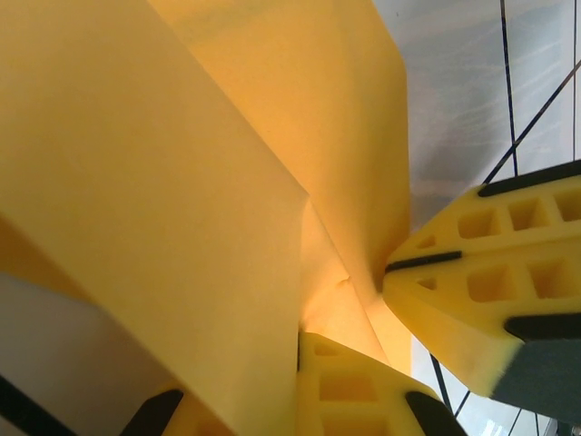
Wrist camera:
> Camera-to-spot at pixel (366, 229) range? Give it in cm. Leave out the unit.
11.0
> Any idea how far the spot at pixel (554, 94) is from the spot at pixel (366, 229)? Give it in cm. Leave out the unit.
17.9
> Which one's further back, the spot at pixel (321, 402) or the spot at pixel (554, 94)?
spot at pixel (554, 94)
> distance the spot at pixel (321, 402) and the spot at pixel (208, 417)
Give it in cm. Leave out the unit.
1.9
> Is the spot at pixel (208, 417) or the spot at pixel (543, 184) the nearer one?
spot at pixel (208, 417)
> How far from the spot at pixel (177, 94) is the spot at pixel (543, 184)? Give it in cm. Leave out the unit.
9.7
